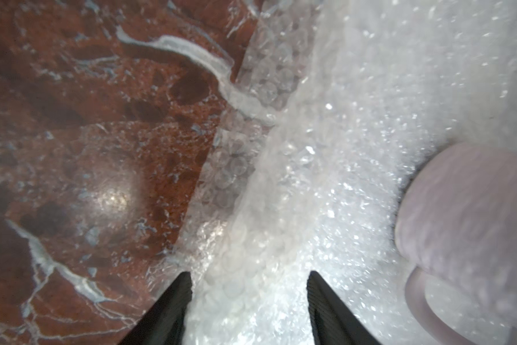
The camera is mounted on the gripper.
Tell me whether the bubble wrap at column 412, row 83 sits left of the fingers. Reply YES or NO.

NO.

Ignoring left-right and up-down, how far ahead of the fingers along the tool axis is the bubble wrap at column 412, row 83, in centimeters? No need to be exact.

The bubble wrap at column 412, row 83 is 8 cm ahead.

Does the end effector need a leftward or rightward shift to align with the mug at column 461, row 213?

From what I can see, right.

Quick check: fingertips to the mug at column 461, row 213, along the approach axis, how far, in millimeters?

35 mm along the approach axis.

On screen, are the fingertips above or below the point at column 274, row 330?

In the image, the fingertips are above the point at column 274, row 330.

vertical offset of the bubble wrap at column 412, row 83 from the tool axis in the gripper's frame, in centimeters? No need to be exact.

You'd move 8 cm up.

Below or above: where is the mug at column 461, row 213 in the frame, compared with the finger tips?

The mug at column 461, row 213 appears above the finger tips in the frame.

